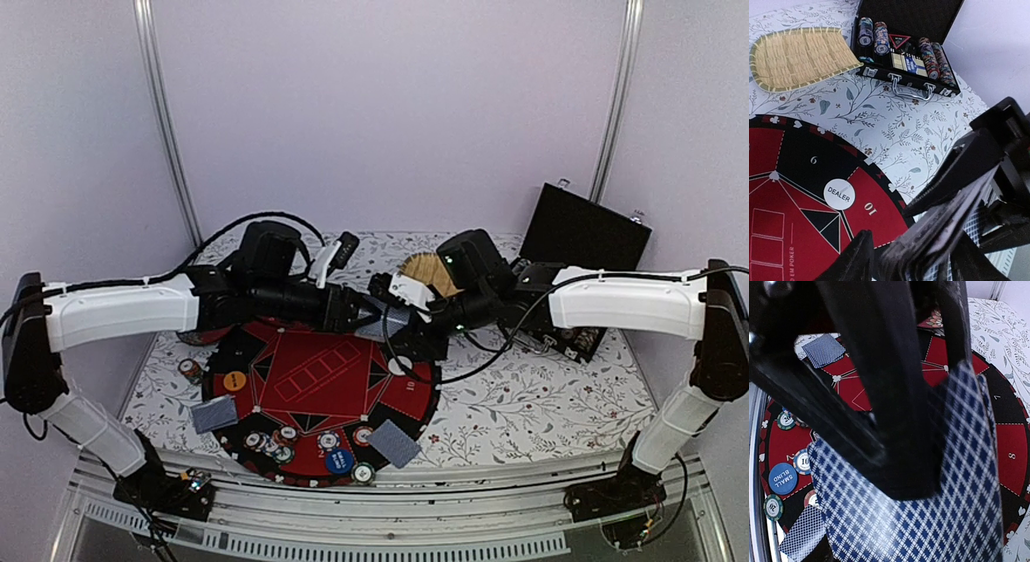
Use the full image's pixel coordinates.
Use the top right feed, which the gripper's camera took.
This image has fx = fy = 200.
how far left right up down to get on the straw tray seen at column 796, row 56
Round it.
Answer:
left by 0.23 m; up by 0.09 m
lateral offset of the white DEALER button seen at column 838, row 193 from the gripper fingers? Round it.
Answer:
left by 0.11 m
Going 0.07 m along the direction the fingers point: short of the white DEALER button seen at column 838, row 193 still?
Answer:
yes
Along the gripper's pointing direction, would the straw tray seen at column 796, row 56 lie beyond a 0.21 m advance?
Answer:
yes
